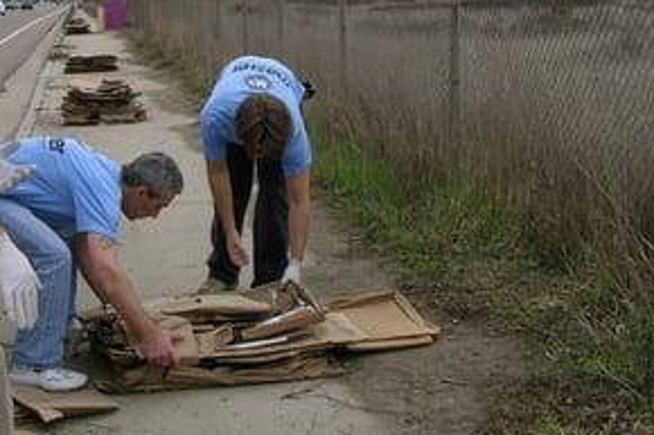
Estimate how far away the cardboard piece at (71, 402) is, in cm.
478.9
